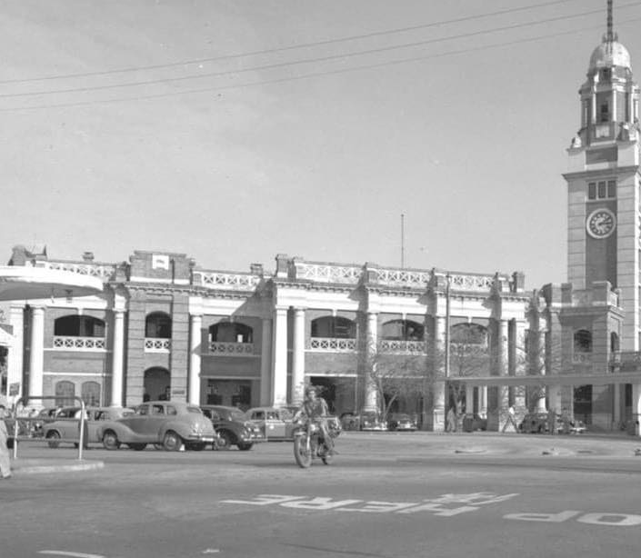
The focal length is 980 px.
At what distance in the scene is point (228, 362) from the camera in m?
57.3

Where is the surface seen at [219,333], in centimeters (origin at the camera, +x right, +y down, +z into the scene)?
(-592, 320, 5822)

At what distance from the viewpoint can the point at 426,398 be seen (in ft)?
188

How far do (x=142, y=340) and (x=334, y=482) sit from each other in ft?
129

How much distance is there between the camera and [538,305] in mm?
63623

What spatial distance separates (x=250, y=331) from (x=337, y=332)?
5234 mm

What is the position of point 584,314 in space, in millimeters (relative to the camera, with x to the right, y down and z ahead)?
(17907, 2445, 65692)

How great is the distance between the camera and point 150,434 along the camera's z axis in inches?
1181

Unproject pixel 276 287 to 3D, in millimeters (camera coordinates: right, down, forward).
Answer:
(-2480, 511, 56438)

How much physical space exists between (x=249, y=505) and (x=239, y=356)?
4472 centimetres

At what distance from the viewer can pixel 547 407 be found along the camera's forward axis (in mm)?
58619

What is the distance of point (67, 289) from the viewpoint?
65.0ft

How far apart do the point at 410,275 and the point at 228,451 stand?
31226 millimetres

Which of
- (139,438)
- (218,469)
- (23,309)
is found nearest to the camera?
(218,469)

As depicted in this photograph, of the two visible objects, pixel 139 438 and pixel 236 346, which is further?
pixel 236 346

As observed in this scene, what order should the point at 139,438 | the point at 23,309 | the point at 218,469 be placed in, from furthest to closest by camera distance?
1. the point at 23,309
2. the point at 139,438
3. the point at 218,469

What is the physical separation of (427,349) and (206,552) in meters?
48.9

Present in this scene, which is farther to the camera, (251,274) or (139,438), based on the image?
(251,274)

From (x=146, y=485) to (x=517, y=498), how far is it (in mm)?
5908

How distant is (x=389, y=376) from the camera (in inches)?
2192

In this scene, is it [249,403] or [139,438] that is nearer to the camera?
[139,438]

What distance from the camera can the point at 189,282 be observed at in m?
56.1

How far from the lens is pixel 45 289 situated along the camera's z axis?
19.6m
